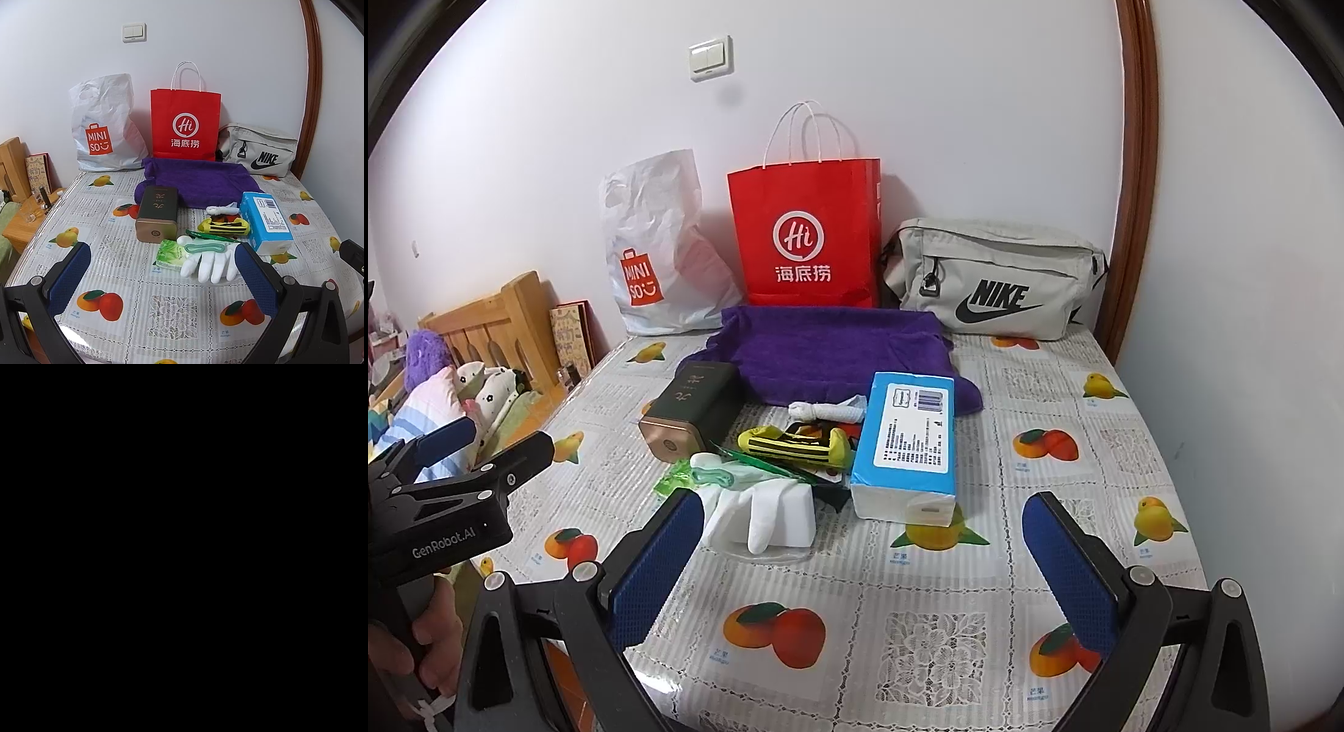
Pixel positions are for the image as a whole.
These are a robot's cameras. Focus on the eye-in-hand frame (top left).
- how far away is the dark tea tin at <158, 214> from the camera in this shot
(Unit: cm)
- 32.8 cm
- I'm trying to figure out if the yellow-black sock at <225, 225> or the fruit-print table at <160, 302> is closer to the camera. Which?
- The fruit-print table
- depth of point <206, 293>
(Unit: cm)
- 25.5 cm
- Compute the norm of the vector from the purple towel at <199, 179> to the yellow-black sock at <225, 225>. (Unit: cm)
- 25.1 cm
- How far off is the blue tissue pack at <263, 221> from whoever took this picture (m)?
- 0.337 m
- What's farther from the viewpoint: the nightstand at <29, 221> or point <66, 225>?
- The nightstand at <29, 221>
